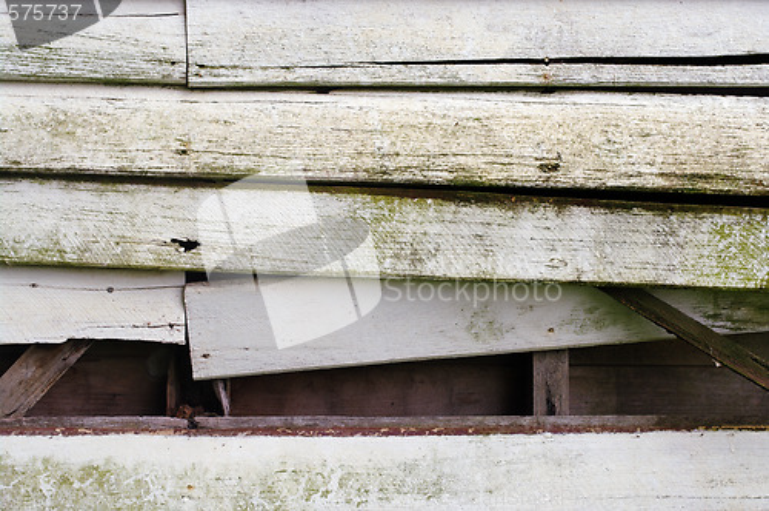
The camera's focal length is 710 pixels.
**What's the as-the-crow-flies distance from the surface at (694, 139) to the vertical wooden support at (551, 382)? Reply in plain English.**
The segment joining the surface at (694, 139) and the vertical wooden support at (551, 382) has a length of 0.394 m.

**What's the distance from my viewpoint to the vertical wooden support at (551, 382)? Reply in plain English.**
From the lens, the vertical wooden support at (551, 382) is about 1.040 m away.

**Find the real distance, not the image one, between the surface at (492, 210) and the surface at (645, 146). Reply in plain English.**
A straight line from the surface at (492, 210) to the surface at (645, 146) would be 0.222 m long.

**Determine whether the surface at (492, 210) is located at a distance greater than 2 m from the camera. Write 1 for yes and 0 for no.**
0

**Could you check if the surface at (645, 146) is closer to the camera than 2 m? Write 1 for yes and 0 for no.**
1

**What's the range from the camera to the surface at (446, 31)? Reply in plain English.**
Along the camera's viewing axis, the surface at (446, 31) is 0.967 m out.

